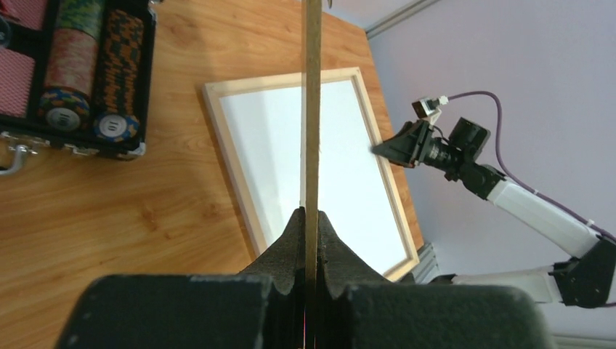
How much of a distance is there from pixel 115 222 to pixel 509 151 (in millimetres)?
937

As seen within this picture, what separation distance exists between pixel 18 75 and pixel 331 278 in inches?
15.30

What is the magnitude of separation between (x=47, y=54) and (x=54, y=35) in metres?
0.020

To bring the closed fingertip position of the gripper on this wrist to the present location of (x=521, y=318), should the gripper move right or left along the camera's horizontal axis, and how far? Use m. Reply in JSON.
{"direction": "right", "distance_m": 0.023}

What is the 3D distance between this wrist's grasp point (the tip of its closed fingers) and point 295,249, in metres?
0.055

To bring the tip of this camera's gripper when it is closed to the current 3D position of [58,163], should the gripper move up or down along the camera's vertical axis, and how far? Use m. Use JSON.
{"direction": "up", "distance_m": 0.033}

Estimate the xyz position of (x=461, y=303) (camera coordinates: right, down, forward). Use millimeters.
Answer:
(15, 13, 32)

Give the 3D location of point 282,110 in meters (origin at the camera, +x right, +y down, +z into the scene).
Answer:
(-0.060, -0.129, 0.600)

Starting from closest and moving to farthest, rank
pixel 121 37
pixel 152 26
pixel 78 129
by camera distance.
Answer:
pixel 78 129 → pixel 121 37 → pixel 152 26

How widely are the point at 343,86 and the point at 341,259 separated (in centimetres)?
66.8

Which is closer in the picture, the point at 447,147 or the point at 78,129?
the point at 78,129

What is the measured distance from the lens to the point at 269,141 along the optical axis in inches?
21.94

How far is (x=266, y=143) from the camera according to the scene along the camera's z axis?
0.550 m

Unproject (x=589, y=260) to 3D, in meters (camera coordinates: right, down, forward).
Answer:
(0.467, 0.141, 0.525)

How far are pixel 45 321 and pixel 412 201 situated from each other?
961 millimetres

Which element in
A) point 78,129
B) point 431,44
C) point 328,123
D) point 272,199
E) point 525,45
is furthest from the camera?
point 431,44

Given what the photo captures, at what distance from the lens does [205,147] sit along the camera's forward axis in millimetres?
467

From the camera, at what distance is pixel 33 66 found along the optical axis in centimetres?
31.2

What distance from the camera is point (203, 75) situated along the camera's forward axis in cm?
49.1

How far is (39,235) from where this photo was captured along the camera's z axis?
0.303m

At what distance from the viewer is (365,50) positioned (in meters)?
0.970

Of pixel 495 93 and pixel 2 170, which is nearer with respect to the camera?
pixel 2 170

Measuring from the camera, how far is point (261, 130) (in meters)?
0.549

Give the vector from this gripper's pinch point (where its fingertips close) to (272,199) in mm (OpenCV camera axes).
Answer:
(-68, 20, 382)

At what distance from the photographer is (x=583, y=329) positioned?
0.824 meters

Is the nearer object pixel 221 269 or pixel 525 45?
pixel 221 269

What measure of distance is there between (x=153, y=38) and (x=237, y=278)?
1.518ft
